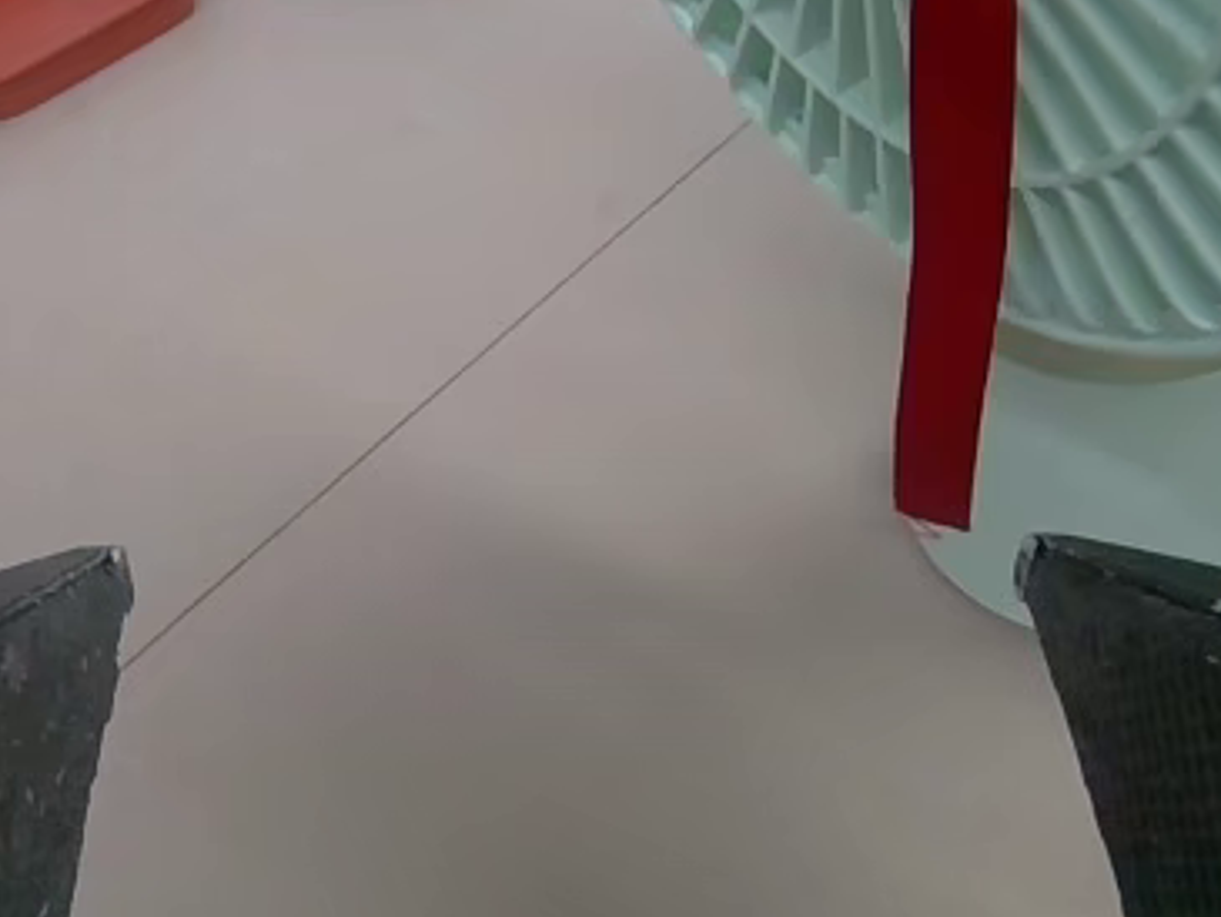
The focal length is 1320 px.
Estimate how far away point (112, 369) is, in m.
0.347
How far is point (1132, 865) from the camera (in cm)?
8.7
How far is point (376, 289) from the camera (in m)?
0.348
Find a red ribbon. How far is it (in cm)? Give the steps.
Position in the image: (965, 11)
Endpoints: (912, 115), (1015, 113)
Span in the image = √((1015 − 912)² + (115 − 113)²) = 103 px
True span ≈ 1.1 cm
Distance = focal length × true span / span in the image = 1320 × 1.1 / 103 = 14.1 cm
